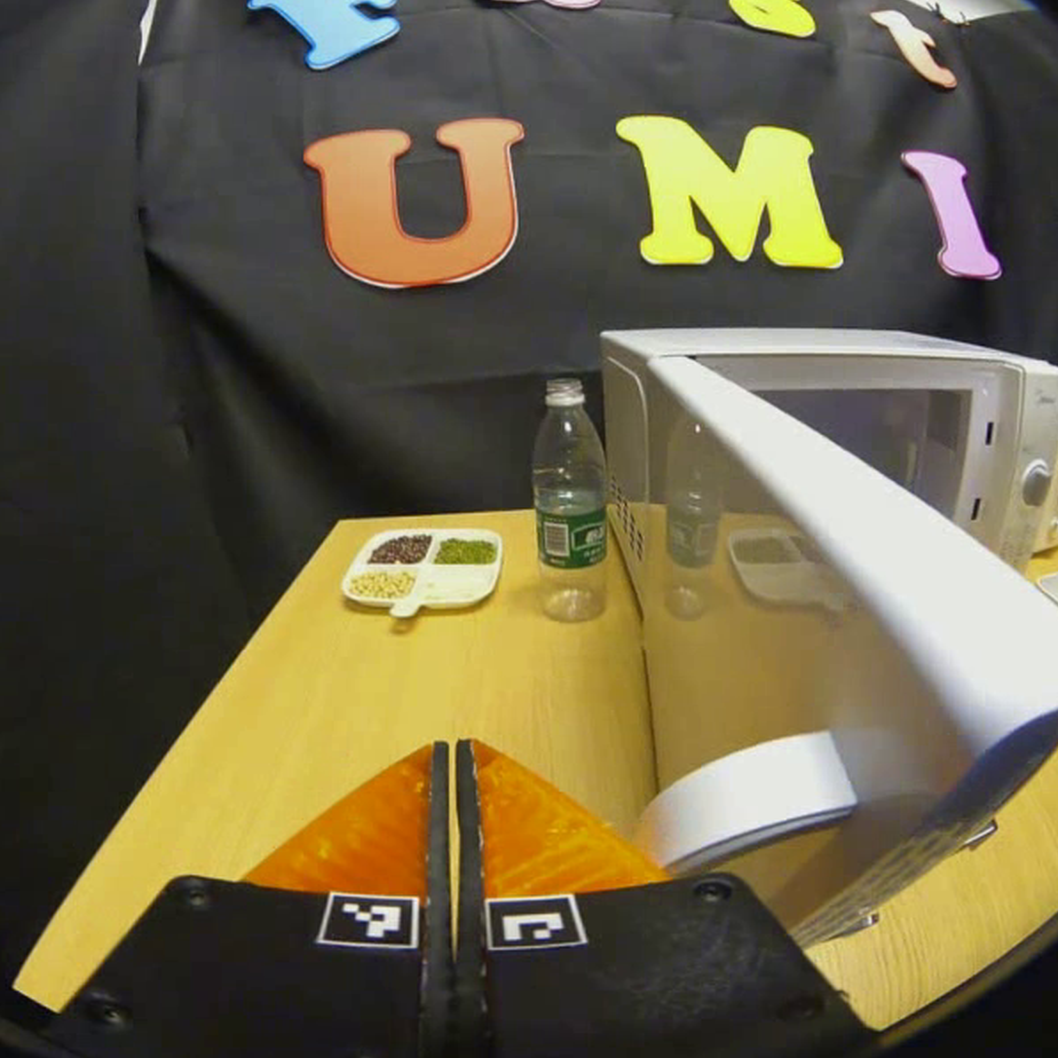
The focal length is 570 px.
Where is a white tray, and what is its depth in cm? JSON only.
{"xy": [453, 584], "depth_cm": 51.9}
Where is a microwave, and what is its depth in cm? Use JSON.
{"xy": [904, 446], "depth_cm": 41.0}
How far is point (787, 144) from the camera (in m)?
0.617
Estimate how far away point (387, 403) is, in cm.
73.4
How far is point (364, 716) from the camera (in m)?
0.358
